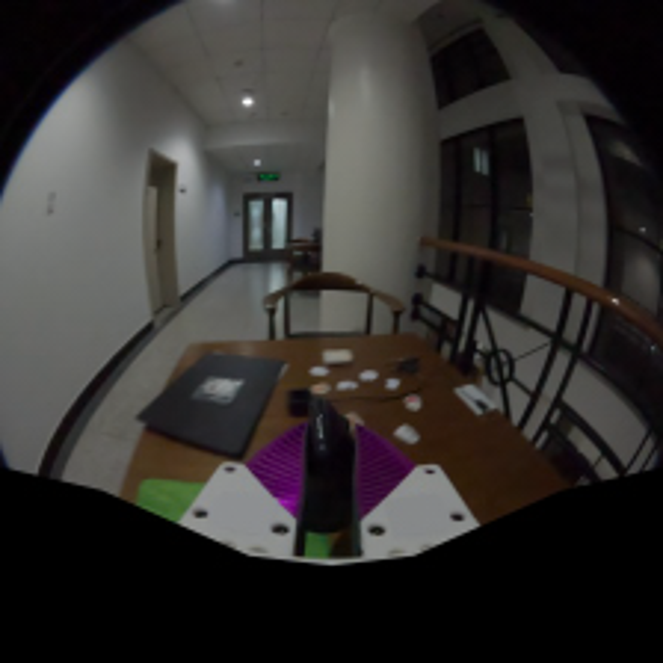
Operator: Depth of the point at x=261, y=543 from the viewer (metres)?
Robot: 0.055
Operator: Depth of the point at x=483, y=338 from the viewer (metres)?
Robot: 3.319
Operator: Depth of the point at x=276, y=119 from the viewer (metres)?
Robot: 3.265
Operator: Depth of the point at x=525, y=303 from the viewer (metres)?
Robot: 3.066
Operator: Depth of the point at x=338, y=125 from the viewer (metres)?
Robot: 1.355
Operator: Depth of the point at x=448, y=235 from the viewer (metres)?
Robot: 5.125
